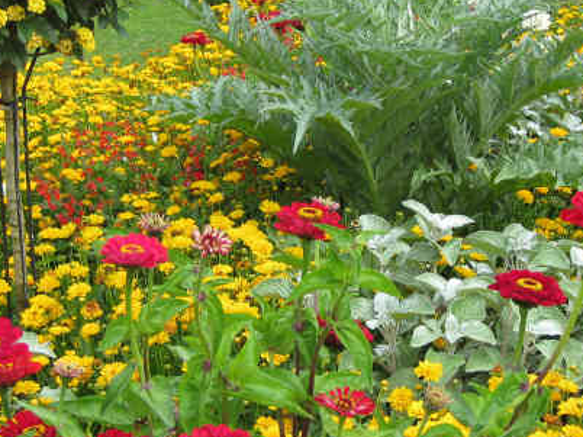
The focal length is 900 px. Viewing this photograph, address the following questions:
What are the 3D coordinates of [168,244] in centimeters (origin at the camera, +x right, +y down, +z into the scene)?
(-38, 8, 284)

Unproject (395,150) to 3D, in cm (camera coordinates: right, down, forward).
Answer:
(42, -28, 360)

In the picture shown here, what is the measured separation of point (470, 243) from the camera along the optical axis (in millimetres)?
2855

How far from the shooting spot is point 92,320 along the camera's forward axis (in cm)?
292

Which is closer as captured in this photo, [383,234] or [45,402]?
[45,402]

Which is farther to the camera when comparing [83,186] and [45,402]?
[83,186]

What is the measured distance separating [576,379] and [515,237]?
0.71 meters

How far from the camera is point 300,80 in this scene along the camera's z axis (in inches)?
139

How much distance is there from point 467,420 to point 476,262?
4.87ft

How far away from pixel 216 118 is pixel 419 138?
0.84 metres

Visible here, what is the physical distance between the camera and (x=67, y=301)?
10.3ft

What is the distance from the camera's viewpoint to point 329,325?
1.54 metres

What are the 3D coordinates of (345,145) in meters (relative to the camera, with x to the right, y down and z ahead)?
(0.22, -0.29, 3.55)

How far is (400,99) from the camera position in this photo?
3.31 m

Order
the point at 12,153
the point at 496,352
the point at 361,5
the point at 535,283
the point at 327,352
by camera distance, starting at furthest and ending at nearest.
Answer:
the point at 361,5 → the point at 12,153 → the point at 496,352 → the point at 327,352 → the point at 535,283

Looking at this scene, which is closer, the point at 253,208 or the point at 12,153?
the point at 12,153

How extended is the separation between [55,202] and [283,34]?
2.37m

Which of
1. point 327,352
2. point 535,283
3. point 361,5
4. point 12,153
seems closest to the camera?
point 535,283

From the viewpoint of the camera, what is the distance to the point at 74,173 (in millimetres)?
3577

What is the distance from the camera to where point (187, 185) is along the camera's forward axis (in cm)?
397

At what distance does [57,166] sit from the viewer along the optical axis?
168 inches

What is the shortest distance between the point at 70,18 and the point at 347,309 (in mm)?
1812

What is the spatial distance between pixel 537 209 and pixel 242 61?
140 centimetres
